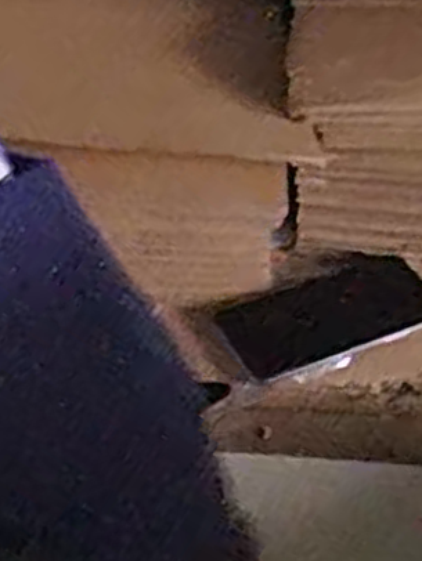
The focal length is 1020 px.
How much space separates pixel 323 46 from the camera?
823 millimetres

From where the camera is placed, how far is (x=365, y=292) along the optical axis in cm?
79.2

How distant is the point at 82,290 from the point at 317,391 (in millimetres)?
411

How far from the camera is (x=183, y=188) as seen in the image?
0.786 m

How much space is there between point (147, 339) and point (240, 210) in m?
0.420

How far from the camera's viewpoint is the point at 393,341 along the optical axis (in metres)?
0.758

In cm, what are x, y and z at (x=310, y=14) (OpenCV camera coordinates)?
(8.0, -21.5, 83.1)

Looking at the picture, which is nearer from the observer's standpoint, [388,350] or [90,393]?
[90,393]

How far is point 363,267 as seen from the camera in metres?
0.815

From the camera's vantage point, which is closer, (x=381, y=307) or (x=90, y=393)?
(x=90, y=393)

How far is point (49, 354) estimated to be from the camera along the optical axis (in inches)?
14.29

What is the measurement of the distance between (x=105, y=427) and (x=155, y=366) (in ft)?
0.095

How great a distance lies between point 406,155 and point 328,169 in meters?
0.061

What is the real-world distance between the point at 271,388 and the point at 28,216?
421 mm

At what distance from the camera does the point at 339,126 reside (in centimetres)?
81.0

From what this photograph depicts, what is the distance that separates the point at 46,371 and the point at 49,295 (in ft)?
0.094

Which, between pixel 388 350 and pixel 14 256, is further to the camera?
pixel 388 350

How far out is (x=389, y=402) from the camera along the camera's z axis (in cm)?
74.4

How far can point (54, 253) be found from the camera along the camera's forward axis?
0.354 meters

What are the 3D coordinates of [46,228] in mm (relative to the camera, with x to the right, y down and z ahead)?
(-57, -18, 350)

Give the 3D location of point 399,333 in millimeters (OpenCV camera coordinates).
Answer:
(139, 40, 760)
